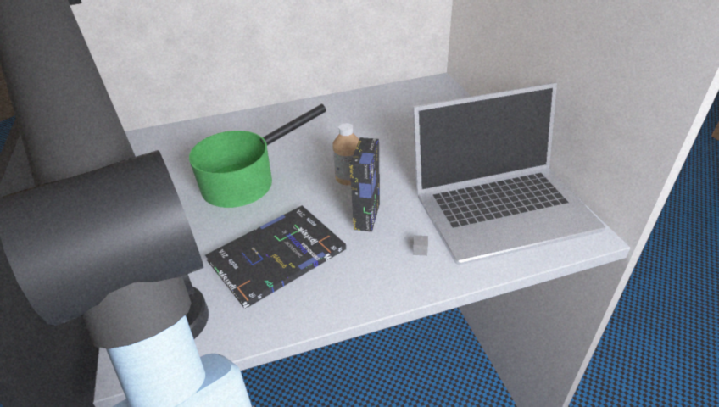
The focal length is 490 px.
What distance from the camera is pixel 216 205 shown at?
42.97 inches

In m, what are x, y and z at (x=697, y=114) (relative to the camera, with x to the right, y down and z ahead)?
(0.515, -0.136, 0.752)

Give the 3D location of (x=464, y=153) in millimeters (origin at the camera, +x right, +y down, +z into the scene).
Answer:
(226, -107, 1066)

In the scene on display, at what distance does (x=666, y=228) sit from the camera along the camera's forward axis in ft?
7.25

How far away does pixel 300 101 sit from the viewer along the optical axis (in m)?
1.45

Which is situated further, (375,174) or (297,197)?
(297,197)

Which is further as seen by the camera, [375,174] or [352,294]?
[375,174]

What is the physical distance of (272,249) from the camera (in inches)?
37.88

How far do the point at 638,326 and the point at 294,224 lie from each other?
4.838ft

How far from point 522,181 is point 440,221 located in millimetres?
234

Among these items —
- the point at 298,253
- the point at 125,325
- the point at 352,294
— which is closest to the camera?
the point at 125,325

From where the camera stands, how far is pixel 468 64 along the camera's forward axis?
140.6 centimetres

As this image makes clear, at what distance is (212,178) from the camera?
3.398 ft

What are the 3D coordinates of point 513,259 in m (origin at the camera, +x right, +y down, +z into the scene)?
(0.294, 0.106, 0.941)

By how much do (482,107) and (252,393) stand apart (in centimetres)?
123.5

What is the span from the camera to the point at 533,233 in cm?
97.4

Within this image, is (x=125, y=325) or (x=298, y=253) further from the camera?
(x=298, y=253)

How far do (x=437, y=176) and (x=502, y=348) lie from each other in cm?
82.0

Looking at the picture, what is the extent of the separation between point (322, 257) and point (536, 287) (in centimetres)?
67.6

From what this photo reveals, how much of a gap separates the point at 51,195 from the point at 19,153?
0.69 m

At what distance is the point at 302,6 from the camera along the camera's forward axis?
1.29 meters

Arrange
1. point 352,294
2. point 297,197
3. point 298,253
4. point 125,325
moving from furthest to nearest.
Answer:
point 297,197 > point 298,253 > point 352,294 > point 125,325

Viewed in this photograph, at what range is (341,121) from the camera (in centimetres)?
135.0
